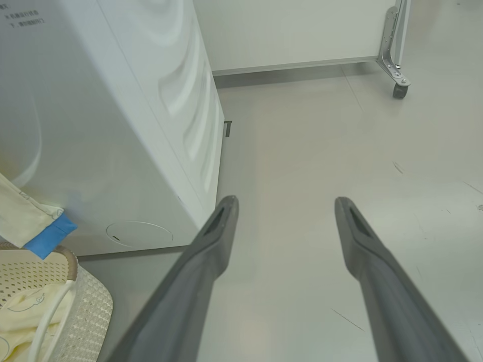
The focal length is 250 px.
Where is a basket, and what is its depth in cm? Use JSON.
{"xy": [0, 269], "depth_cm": 39.6}
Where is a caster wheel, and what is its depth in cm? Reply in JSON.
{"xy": [400, 89], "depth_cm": 78.7}
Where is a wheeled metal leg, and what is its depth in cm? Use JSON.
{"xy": [385, 59], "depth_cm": 86.6}
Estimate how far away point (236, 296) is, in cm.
43.6
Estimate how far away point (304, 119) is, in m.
0.760
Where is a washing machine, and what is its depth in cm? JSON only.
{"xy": [89, 113], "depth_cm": 24.4}
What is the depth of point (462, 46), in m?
1.052
